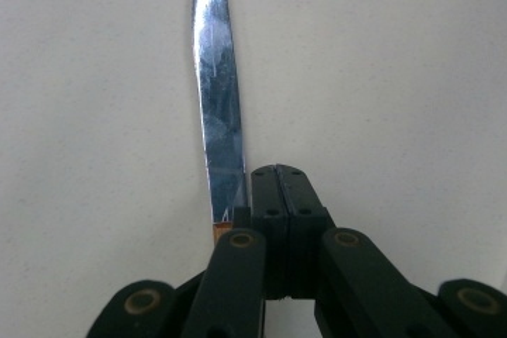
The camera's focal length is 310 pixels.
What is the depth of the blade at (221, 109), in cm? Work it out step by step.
Physical size ≈ 1.6 cm
Edges: (201, 112), (239, 108)
Apparent size = √((239 - 201)² + (112 - 108)²) = 38 px
Distance from the camera = focal length · physical size / apparent size = 310 · 1.6 / 38 = 13.1 cm
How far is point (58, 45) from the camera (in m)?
0.12
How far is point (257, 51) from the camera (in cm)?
13.2
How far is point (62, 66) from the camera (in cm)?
12.5
